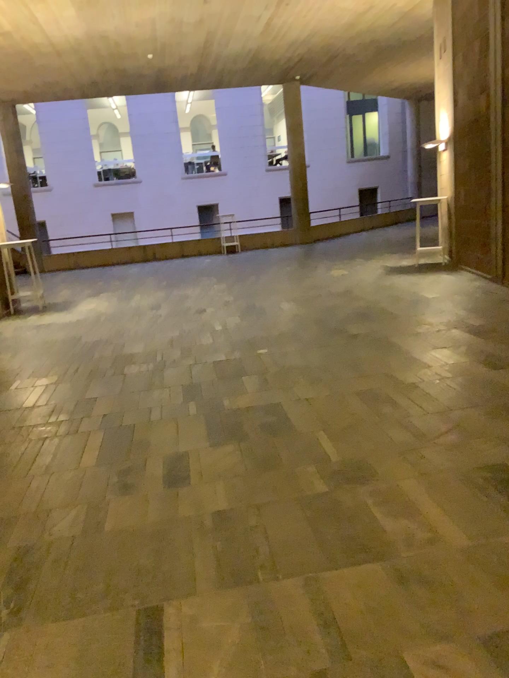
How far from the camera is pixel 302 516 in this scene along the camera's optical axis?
104 inches

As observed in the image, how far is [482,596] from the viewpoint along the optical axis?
203cm

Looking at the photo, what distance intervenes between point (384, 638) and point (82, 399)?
334cm

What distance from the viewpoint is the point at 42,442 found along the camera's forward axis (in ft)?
12.6

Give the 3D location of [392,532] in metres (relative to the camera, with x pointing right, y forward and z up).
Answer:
(0.60, 2.45, -0.87)

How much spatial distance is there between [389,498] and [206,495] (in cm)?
93

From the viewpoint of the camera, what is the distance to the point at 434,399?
3.87 metres

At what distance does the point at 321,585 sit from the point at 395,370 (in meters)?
2.58

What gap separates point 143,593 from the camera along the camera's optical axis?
7.27ft

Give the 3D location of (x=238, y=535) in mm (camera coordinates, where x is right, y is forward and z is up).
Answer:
(-67, 2551, -921)

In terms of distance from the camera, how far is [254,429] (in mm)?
3729

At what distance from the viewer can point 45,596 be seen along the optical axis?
7.44 feet

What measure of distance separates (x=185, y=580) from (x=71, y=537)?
2.29 feet

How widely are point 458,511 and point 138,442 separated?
2036 mm

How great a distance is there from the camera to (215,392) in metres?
4.50

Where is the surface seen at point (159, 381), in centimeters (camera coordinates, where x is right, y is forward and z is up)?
(-82, 490, -43)

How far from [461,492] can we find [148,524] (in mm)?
1507

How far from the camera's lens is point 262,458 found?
331cm
